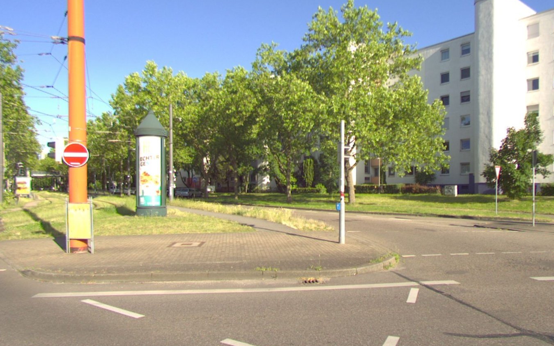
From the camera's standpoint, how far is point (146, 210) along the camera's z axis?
20626 mm

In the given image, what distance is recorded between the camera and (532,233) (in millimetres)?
14197

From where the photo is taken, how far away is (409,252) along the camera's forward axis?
9887mm

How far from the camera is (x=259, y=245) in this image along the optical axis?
1134cm

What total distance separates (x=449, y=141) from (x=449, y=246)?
42.1 meters

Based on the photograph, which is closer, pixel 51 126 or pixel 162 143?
pixel 162 143

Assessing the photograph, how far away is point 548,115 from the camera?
4057 centimetres

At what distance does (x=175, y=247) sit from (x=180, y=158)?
6270cm

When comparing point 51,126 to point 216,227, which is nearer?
point 216,227

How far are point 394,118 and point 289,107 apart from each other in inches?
322

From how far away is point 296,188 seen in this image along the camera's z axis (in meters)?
66.2

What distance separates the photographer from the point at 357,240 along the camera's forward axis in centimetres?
1226

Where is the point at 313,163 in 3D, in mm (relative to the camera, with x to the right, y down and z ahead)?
(5670, -1336, 63867)

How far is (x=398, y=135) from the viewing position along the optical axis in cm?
2975

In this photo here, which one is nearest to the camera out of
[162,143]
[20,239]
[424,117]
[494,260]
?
[494,260]

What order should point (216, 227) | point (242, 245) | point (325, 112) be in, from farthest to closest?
1. point (325, 112)
2. point (216, 227)
3. point (242, 245)

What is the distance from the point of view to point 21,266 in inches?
352

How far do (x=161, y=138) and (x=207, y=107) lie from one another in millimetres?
25668

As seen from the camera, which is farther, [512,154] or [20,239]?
[512,154]

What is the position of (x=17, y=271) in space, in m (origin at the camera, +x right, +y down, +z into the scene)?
(-5.09, 1.90, 8.23)

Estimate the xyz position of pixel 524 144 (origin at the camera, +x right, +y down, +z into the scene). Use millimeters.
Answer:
(19076, -2124, 30782)

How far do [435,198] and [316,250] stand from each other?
32470 mm

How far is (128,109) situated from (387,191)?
30667 mm
